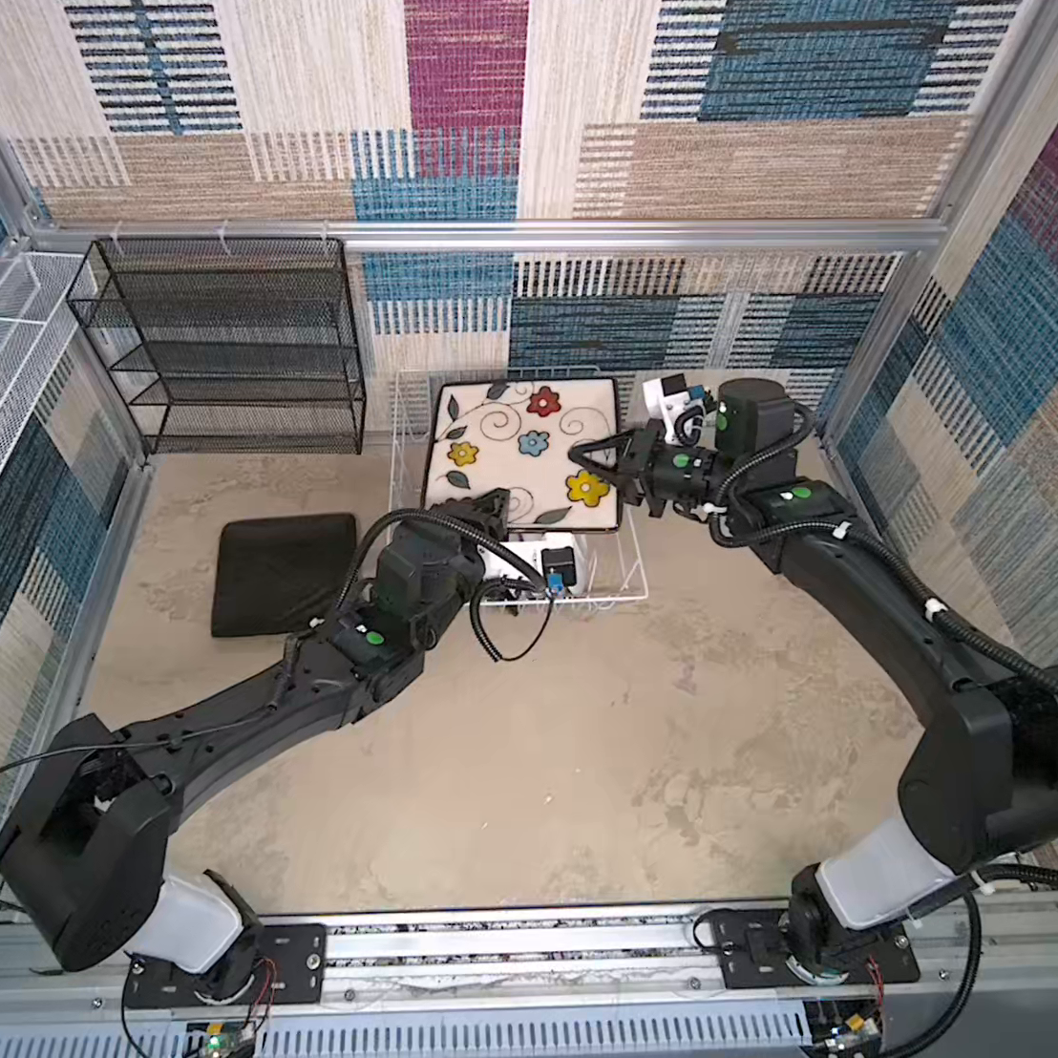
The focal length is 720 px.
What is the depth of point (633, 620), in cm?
100.7
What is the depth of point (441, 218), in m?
0.964
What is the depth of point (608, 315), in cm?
109.5
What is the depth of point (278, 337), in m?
1.113
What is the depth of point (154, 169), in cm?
89.7
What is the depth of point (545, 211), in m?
0.964
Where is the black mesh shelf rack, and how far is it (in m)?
(224, 345), 1.117 m
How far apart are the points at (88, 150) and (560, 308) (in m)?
0.653
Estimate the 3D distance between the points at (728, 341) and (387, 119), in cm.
61.6
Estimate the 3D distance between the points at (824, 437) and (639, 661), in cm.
58.4
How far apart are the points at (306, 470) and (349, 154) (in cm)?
49.2
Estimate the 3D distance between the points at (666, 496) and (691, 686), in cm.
33.5
